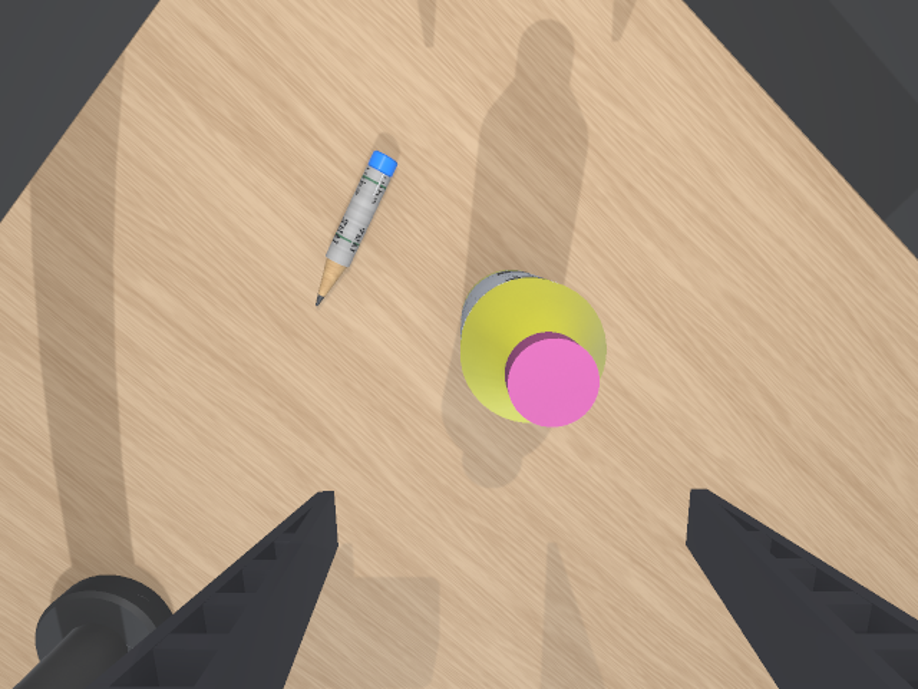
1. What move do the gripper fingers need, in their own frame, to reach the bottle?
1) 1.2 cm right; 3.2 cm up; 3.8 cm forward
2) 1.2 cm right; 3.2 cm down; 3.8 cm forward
1
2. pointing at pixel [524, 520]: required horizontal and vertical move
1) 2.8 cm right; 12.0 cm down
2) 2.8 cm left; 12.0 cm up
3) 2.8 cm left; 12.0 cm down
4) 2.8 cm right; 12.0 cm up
1
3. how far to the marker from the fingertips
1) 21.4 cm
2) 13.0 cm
1
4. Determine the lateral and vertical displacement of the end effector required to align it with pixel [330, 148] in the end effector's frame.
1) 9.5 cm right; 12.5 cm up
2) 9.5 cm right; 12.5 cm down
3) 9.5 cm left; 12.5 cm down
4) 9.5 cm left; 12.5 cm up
4
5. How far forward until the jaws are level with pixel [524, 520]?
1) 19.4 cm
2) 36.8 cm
1
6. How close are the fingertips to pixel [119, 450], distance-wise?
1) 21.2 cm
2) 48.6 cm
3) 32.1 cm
3
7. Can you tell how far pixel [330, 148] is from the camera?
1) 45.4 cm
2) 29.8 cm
2
